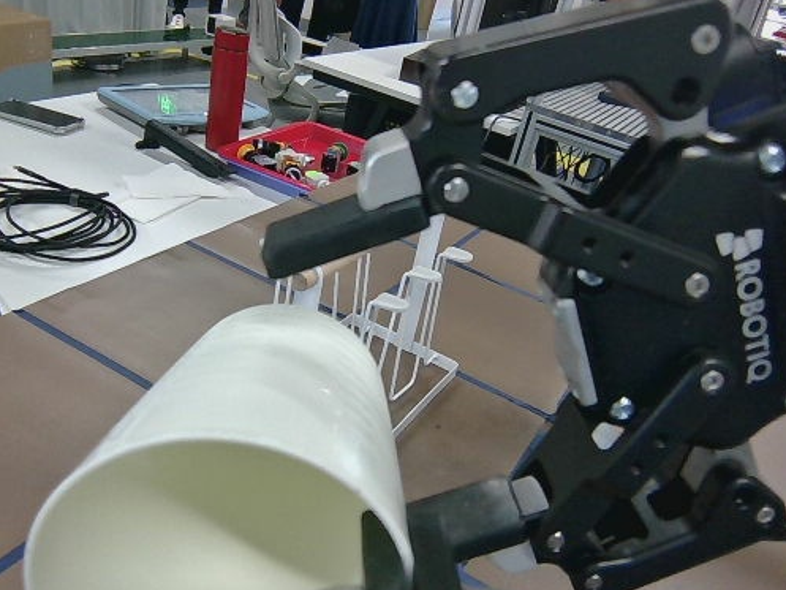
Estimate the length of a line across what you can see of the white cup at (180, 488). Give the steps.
Real span ~ 7.5 cm
Edges: (39, 513), (395, 452)
Span in the image = sqrt((395 - 39)**2 + (513 - 452)**2) = 361 px
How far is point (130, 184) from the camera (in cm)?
119.1
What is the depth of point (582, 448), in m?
0.193
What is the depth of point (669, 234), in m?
0.163
